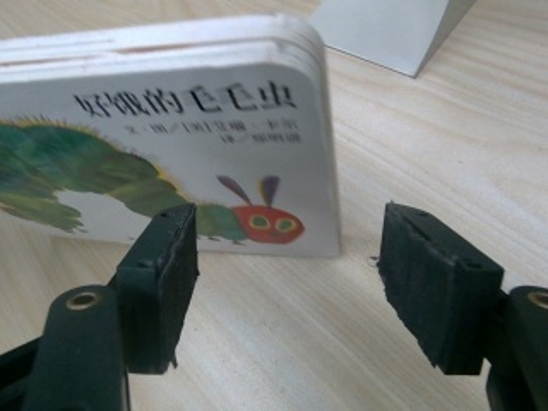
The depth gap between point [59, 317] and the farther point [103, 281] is 0.149 m.
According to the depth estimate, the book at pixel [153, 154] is 0.121 m from the camera.
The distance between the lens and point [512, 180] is 0.173 m.
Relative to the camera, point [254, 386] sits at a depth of 0.167 m.
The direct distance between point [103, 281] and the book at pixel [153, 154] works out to 0.123 m.
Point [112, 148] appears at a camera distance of 0.121 m.
